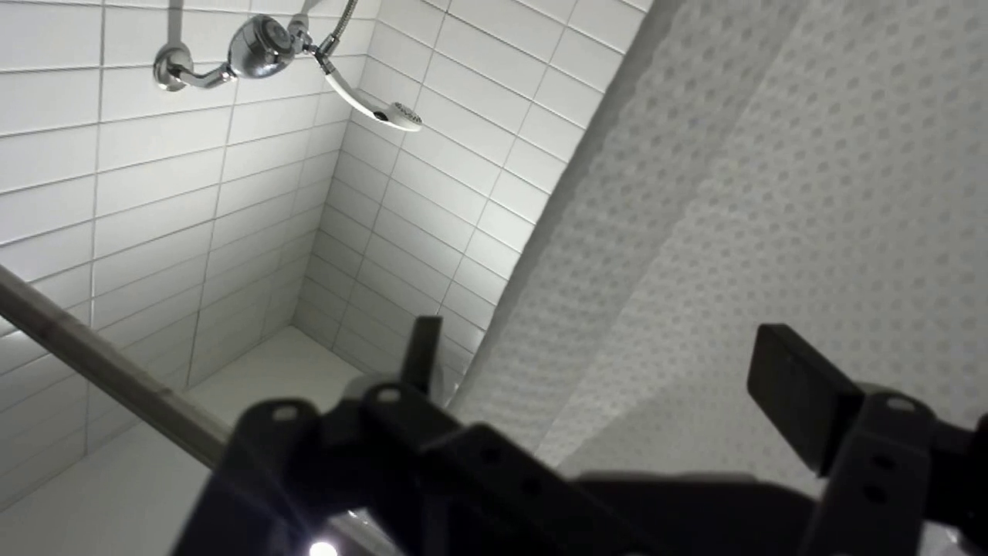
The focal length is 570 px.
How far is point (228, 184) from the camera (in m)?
1.021
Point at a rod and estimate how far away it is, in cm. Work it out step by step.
Pixel: (116, 371)
Opposite edges: (94, 384), (119, 350)
Apparent size = √((119 - 94)² + (384 - 350)²) = 42 px
True size ≈ 2.5 cm
Distance from the camera = focal length · true size / apparent size = 570 · 2.5 / 42 = 33.9 cm
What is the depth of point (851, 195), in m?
0.200
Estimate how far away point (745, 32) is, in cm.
16.3
